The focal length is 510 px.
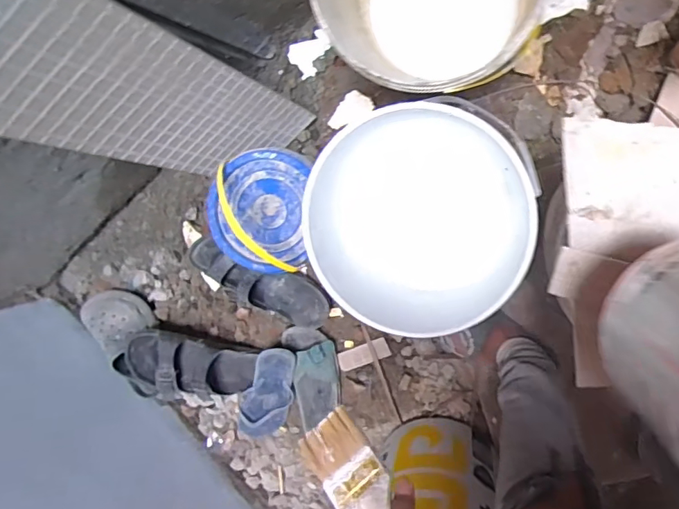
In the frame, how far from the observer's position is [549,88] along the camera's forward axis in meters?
0.891

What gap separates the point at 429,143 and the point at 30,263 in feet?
2.415

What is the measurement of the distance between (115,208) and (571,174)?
2.784ft

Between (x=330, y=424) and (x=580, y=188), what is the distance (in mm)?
378

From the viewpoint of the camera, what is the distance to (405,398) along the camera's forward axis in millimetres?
1078

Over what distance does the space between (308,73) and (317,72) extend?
1.8 centimetres

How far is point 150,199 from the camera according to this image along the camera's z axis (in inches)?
41.79

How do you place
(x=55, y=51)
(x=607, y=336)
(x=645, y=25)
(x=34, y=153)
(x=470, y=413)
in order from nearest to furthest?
1. (x=607, y=336)
2. (x=55, y=51)
3. (x=34, y=153)
4. (x=645, y=25)
5. (x=470, y=413)

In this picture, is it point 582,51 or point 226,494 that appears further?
point 226,494

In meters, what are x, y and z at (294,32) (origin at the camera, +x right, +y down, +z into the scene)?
(-0.083, -0.419, 0.927)

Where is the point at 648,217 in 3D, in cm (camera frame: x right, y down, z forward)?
(35.2, -4.1, 54.7)

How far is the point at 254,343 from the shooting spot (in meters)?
1.119

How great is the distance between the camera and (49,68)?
20.57 inches

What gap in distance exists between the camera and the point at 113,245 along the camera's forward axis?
108.1 centimetres

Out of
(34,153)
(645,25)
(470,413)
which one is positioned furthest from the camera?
(470,413)

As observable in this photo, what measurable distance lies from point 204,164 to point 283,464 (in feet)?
2.294

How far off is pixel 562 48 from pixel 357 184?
1.653 feet

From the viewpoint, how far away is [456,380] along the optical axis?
3.369 feet

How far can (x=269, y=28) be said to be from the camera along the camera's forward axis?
0.858m

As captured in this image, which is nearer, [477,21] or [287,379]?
[477,21]

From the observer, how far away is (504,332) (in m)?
0.931

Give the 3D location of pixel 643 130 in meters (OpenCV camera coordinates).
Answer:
(0.337, -0.137, 0.523)

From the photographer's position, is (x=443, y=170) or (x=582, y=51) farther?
(x=582, y=51)
